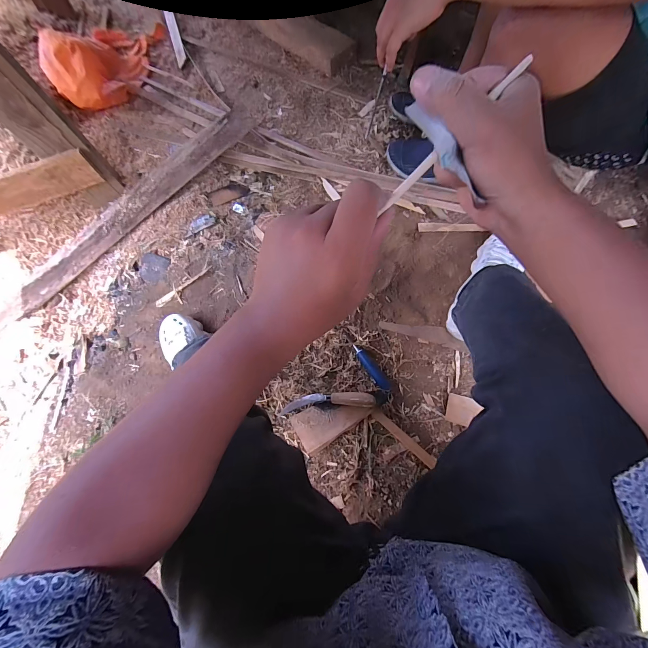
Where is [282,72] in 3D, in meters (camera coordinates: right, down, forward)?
(-0.151, -0.911, 1.116)

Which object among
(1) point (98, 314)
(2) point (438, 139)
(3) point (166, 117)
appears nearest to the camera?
(2) point (438, 139)

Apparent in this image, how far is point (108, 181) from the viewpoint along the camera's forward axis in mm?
926

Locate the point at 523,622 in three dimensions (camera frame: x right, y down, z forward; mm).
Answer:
(130, 195, 201)

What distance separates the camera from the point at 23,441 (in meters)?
1.07

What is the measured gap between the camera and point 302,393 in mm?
696

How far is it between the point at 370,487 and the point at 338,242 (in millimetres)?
567

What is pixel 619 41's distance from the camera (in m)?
0.45

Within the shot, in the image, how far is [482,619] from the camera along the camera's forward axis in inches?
8.59

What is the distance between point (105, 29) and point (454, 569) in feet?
6.88

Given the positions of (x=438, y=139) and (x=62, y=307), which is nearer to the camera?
(x=438, y=139)

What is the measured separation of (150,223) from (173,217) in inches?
3.09

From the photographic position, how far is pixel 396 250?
2.678ft

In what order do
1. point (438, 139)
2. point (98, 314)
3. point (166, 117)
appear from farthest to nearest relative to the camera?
point (166, 117) > point (98, 314) > point (438, 139)

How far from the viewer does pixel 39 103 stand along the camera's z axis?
0.74 m

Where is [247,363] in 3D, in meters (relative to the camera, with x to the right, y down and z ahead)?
(-0.059, 0.030, 0.236)

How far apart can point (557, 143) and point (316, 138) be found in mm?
664

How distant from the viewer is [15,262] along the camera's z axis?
1107 millimetres

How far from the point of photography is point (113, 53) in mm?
1231

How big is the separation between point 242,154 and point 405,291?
671 mm

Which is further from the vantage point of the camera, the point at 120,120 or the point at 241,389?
the point at 120,120

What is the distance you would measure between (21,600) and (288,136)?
1141mm
